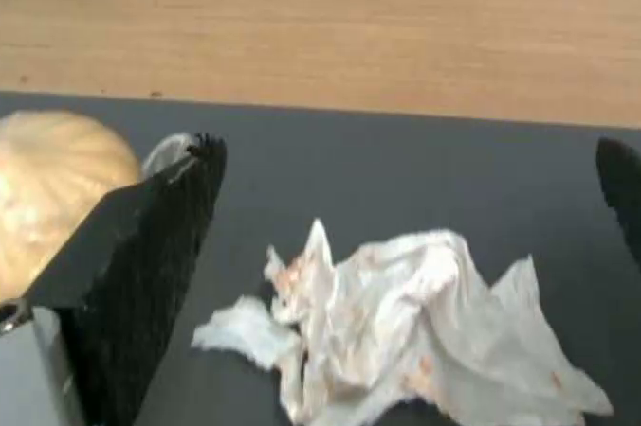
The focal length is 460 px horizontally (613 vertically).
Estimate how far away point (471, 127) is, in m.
0.298
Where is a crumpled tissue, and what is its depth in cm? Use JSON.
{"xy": [400, 335], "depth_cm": 17.2}
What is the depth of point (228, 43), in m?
0.359
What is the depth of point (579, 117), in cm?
31.8
